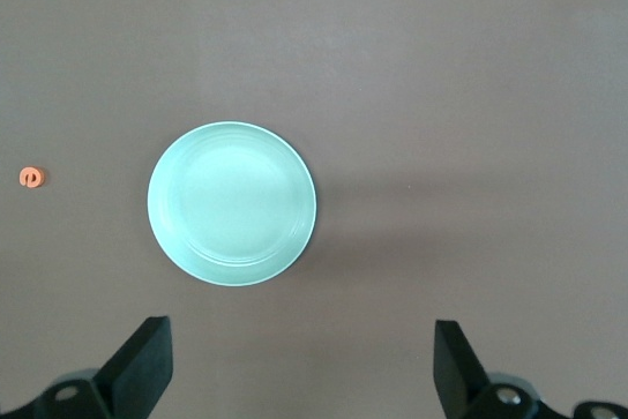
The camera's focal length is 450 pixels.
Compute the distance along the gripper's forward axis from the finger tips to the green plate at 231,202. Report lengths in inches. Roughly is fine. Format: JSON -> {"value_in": 15}
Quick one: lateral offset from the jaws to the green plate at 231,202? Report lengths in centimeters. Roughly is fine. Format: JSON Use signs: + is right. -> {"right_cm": -11}
